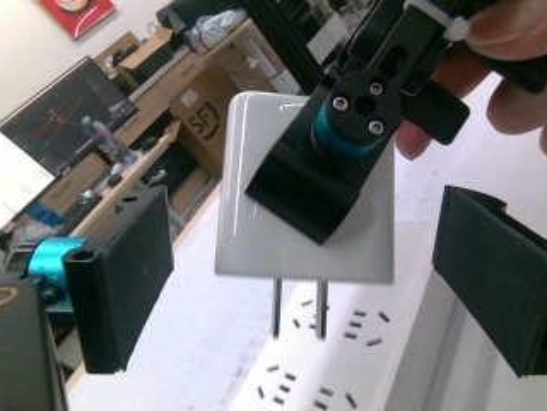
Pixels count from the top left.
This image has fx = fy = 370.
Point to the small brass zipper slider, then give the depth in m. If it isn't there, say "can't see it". can't see it
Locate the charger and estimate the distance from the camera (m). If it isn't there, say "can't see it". (262, 244), 0.09 metres
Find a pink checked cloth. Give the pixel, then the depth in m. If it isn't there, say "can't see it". can't see it
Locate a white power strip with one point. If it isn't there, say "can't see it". (352, 360)
